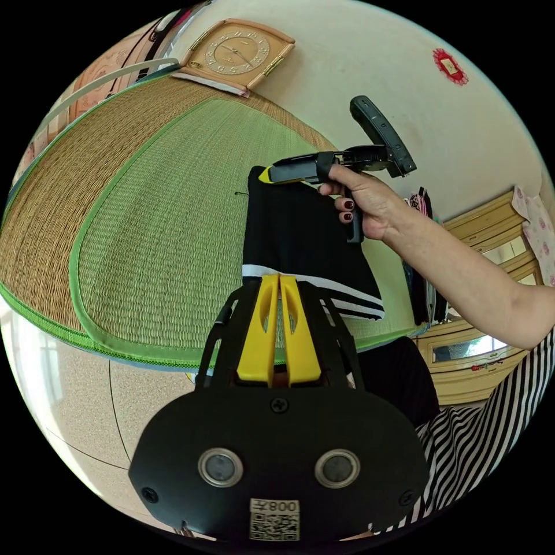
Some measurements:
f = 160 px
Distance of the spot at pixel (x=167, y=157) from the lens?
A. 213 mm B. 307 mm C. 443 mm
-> A
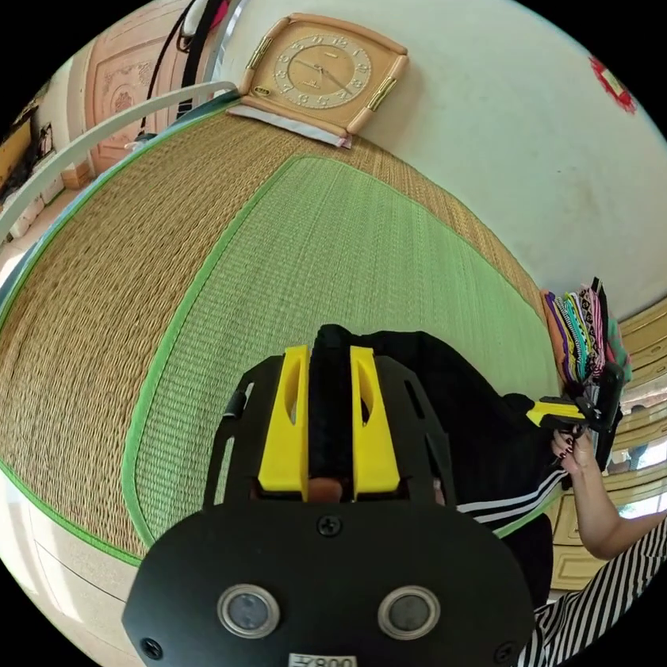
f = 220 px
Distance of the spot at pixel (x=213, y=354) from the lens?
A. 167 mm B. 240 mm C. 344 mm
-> B
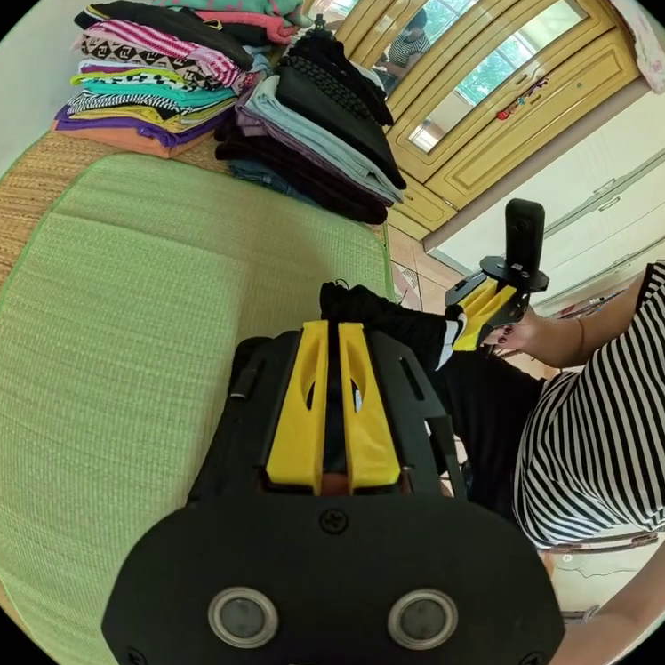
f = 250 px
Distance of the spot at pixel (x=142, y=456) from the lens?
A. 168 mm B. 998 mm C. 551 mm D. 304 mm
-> D
